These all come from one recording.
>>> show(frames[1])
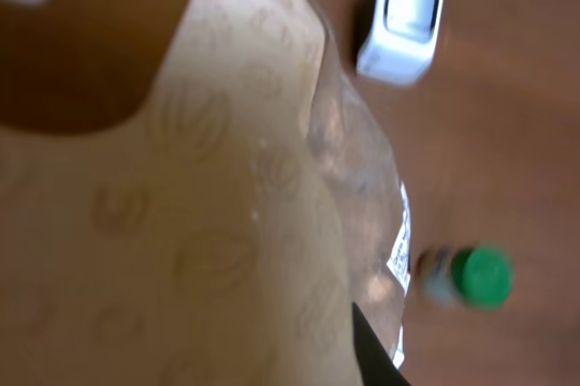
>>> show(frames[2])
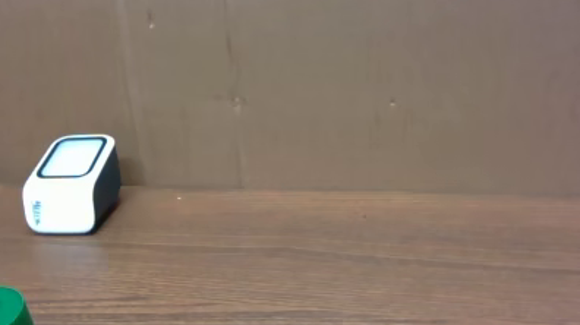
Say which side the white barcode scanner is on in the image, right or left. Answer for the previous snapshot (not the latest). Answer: right
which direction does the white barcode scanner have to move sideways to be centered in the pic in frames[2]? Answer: right
